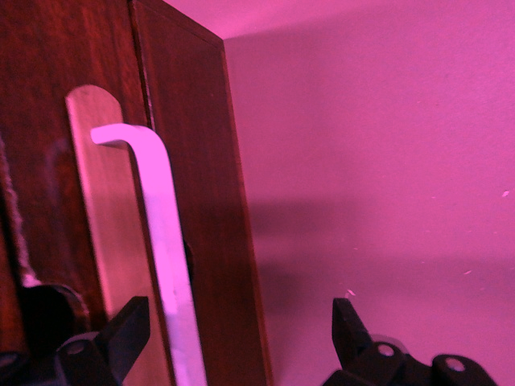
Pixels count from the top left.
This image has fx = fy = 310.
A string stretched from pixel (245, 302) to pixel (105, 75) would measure 0.20 meters.
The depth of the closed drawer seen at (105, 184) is 0.15 meters.
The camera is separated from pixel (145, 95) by 0.19 meters.
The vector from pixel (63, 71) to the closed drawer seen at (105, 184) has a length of 0.05 meters.
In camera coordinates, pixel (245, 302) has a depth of 0.27 meters.
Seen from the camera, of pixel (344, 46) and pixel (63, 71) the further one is pixel (344, 46).
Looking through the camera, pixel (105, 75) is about 0.16 meters away.
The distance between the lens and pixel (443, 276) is 0.23 meters.
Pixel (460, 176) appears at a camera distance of 0.22 meters.
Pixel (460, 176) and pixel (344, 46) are 0.13 meters apart.
